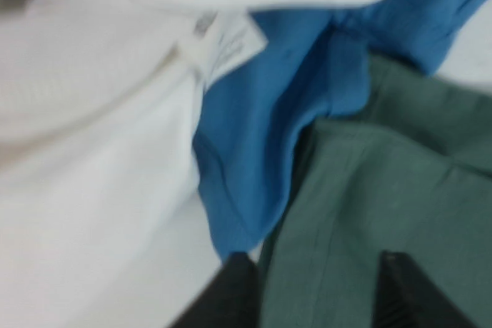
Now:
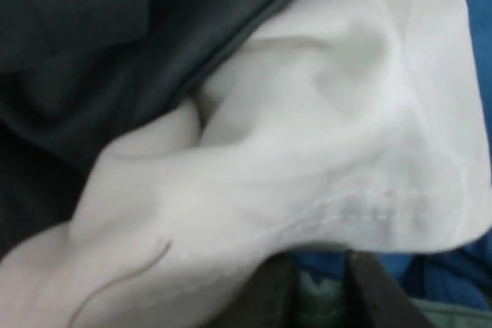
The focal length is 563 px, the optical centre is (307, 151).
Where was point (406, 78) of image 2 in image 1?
out of view
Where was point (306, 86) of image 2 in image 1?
out of view
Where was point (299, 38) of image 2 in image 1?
out of view
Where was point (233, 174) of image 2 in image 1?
out of view
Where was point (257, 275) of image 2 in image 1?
on the gripper
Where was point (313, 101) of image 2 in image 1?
out of view
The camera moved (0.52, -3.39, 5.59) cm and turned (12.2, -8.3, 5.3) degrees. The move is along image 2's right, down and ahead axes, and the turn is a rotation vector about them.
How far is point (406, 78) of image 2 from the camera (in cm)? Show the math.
In image 1: out of view, so can't triangulate
Depth by eye ≈ 10.8 cm
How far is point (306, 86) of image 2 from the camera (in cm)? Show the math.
In image 1: out of view, so can't triangulate
Depth by eye ≈ 10.0 cm
